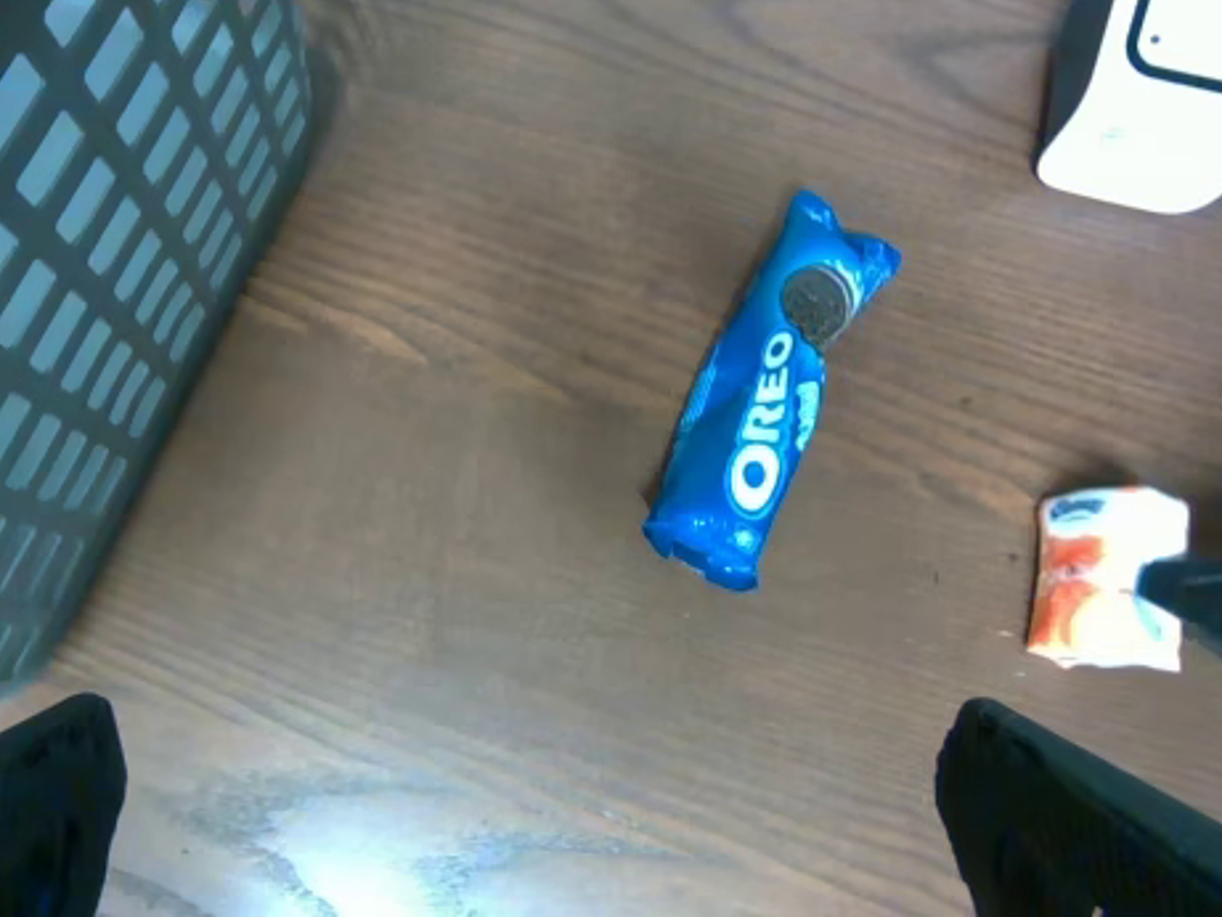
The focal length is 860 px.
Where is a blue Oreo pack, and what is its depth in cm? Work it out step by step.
Pixel: (751, 412)
Opposite edges: (709, 364), (818, 412)
Size in the image = √((818 − 709)² + (412 − 364)²) = 119 px
Actual size ≈ 5.6 cm
Distance from the camera = focal length × actual size / size in the image = 860 × 5.6 / 119 = 40.5 cm
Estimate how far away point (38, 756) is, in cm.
8.4
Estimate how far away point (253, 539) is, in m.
0.401
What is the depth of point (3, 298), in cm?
24.2
